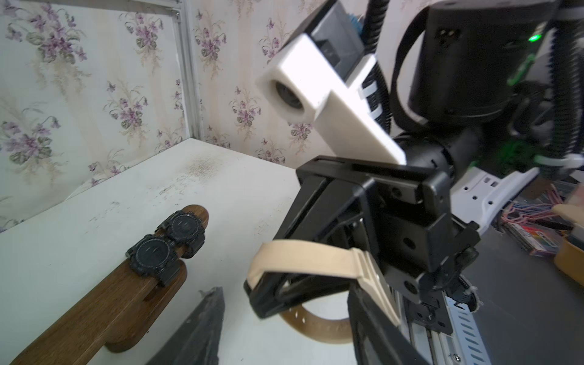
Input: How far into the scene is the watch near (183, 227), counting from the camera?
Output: Roughly 31.6cm.
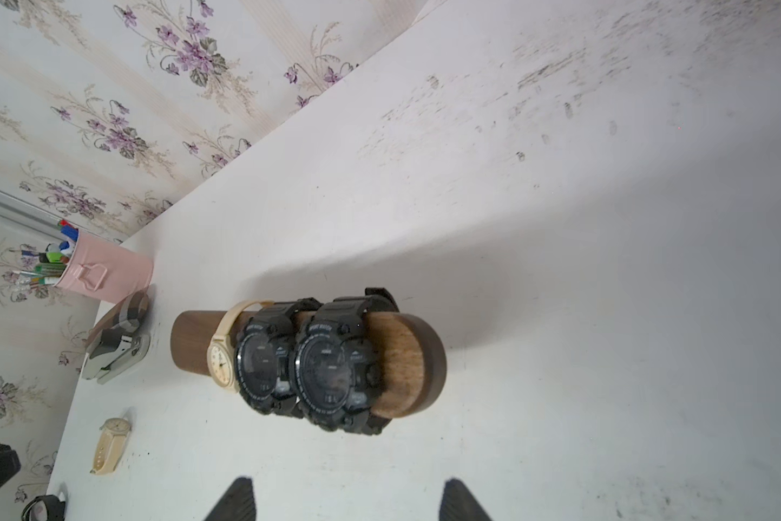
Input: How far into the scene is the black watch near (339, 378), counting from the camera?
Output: Roughly 18.2cm.
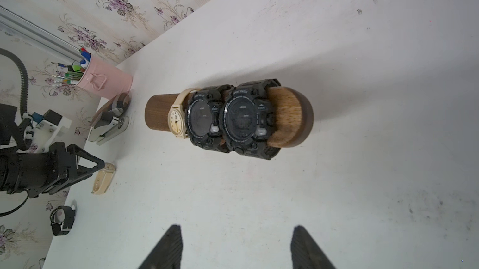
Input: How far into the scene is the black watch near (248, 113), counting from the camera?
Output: Roughly 18.3cm.
